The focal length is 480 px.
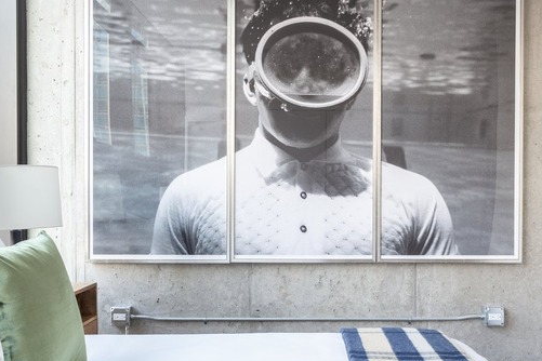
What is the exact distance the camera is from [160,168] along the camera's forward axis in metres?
2.79

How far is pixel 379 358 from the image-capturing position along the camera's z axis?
153 cm

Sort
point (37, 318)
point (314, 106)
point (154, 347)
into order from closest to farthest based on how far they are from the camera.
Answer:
point (37, 318) → point (154, 347) → point (314, 106)

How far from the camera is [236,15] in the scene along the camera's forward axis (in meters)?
2.80

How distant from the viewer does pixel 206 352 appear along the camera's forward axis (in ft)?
5.35

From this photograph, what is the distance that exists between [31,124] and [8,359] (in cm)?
201

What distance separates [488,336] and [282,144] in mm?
1661

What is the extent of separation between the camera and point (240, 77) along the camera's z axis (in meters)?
2.80

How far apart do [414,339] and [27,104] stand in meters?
2.48

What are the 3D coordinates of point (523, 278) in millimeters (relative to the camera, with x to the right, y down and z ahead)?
(1491, 580, 2852)

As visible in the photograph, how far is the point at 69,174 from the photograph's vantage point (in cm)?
284

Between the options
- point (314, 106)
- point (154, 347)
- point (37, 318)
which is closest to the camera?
point (37, 318)

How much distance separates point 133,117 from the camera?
279 cm

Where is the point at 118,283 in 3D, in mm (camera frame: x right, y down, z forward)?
(-905, 613, 2822)

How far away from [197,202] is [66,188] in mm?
794

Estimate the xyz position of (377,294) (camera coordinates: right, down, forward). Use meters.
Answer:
(0.63, 0.68, 2.84)

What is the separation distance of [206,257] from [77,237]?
0.79 m

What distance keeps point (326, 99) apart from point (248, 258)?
1.03 metres

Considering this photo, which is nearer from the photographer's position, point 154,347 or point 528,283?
point 154,347

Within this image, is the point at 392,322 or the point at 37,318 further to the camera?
the point at 392,322

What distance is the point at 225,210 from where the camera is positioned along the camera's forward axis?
9.15 feet

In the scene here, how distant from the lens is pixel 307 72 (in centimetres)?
278
